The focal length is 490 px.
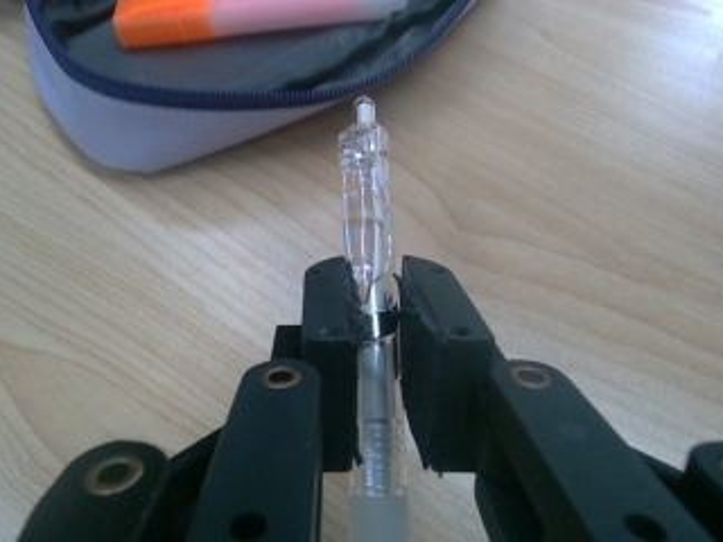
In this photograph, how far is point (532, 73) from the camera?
0.681 ft

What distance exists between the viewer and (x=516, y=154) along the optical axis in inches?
7.38

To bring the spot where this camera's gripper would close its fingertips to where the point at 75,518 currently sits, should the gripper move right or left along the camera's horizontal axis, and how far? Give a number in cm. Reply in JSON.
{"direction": "left", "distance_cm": 3.1}

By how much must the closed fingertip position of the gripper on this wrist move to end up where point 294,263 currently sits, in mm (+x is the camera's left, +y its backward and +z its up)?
(24, -52, 9)

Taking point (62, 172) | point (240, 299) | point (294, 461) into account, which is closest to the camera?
point (294, 461)

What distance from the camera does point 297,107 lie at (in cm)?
16.4

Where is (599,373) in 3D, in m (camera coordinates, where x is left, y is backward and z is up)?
(-0.070, -0.150, -0.031)

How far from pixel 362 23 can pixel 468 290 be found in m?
0.121

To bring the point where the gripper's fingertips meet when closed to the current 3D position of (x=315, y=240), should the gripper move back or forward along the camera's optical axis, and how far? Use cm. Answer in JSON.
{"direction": "forward", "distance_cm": 5.6}

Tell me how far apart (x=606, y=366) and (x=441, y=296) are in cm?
9.0

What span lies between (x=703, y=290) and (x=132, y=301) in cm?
18.5

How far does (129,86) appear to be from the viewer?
0.477ft

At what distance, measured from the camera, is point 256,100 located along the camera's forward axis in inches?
6.10

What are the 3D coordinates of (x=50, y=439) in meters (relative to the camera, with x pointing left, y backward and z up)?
(0.090, -0.136, -0.049)

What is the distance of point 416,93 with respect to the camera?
0.201 m

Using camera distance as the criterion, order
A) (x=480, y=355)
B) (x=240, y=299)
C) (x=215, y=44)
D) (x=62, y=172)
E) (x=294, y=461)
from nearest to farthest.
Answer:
(x=294, y=461) < (x=480, y=355) < (x=240, y=299) < (x=62, y=172) < (x=215, y=44)

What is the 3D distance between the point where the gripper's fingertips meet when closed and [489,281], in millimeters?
64

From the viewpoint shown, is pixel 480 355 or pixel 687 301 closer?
pixel 480 355

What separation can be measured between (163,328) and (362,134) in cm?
8.9

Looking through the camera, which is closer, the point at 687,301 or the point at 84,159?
the point at 687,301

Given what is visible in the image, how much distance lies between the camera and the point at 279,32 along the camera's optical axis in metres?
0.205

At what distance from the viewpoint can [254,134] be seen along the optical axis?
0.171 metres

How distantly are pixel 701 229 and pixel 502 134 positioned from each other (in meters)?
0.075

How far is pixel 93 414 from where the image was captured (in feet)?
0.458

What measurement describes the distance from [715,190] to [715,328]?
2.14 inches

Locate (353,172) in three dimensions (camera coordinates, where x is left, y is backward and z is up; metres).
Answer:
(0.002, -0.112, 0.022)

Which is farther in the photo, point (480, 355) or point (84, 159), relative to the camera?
point (84, 159)
